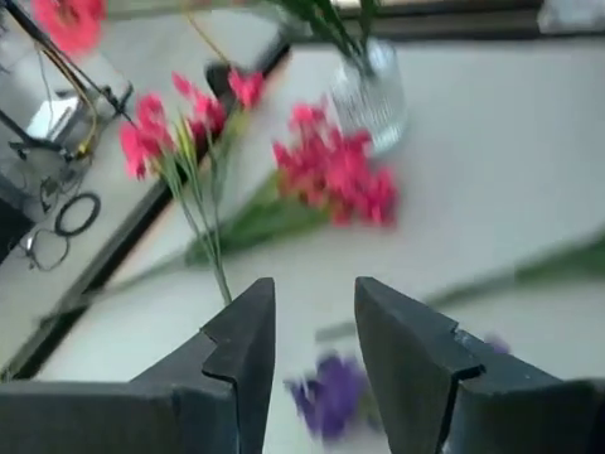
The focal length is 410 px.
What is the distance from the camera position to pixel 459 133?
0.344 m

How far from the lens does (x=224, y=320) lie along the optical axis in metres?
0.077

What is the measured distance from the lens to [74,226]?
2039 millimetres

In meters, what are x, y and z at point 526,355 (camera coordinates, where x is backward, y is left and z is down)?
(-0.235, -0.125, 0.072)

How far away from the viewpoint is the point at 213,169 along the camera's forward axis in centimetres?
41.0

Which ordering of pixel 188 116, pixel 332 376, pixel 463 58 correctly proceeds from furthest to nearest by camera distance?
pixel 188 116
pixel 463 58
pixel 332 376

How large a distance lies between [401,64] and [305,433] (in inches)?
13.81

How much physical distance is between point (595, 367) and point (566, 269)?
0.055 m

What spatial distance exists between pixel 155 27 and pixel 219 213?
136.00 inches

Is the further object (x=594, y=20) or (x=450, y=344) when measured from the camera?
(x=594, y=20)

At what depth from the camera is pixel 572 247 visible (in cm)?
25.6

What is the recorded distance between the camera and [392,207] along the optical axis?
32.4 centimetres

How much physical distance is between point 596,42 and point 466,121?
0.121m

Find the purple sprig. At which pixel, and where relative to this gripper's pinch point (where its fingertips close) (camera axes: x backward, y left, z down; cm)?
(330, 394), offset (-13.0, -1.4, 7.8)

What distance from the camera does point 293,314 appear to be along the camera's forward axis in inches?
11.82

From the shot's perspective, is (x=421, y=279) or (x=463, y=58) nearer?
(x=421, y=279)

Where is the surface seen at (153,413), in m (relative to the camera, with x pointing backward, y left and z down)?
(-0.034, 0.013, 0.016)

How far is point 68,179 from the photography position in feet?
7.715
